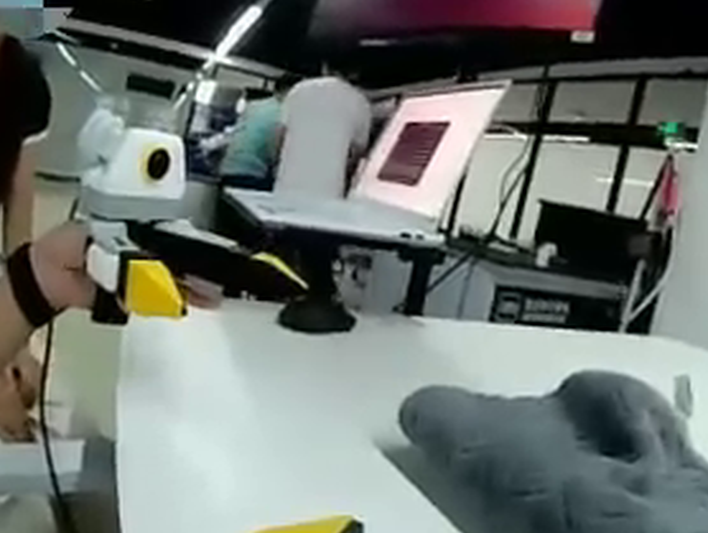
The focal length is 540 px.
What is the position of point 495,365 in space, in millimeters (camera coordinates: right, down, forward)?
(171, 123, 636)

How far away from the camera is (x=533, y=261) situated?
261.7 centimetres

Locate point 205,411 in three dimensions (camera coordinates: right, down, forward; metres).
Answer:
(-0.115, 0.101, 0.377)

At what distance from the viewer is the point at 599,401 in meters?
0.328

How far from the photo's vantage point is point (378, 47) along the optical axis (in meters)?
0.865

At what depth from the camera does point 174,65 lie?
17.352 feet

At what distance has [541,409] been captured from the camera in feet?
1.205

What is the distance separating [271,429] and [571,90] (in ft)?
15.409

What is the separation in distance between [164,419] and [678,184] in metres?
3.128

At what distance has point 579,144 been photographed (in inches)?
162.42

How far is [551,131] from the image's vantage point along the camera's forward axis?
4.425 m

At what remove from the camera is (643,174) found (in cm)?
350.6

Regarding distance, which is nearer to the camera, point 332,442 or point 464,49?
point 332,442

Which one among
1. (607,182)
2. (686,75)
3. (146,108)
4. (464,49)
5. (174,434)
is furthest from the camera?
(146,108)

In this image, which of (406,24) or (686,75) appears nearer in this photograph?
(406,24)

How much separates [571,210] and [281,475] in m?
3.255

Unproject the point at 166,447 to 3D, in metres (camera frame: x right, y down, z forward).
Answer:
(-0.126, 0.108, 0.315)

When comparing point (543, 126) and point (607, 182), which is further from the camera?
point (543, 126)

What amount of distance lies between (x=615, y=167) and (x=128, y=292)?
13.590 feet

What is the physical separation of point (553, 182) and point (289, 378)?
430.3 centimetres

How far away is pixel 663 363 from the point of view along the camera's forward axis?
801 millimetres

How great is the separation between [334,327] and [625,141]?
12.597 ft

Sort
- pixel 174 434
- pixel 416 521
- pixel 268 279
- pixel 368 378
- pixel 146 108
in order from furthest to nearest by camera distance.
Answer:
pixel 146 108 → pixel 368 378 → pixel 268 279 → pixel 174 434 → pixel 416 521
